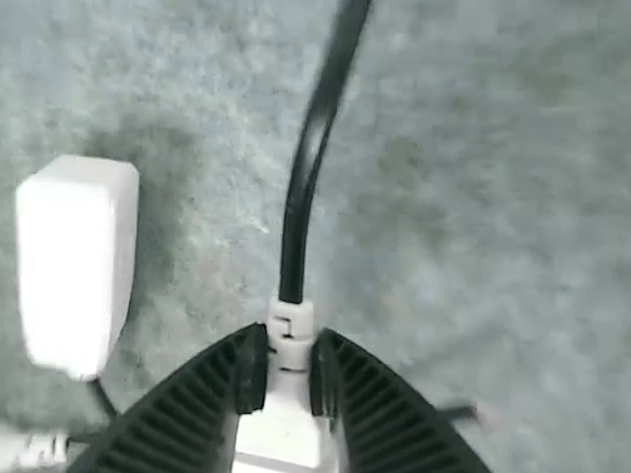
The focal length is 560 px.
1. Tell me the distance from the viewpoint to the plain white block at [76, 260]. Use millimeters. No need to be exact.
Approx. 146 mm.
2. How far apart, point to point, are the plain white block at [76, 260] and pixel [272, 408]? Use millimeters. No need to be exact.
Approx. 67 mm.
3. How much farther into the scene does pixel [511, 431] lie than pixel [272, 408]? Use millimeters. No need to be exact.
Approx. 53 mm.
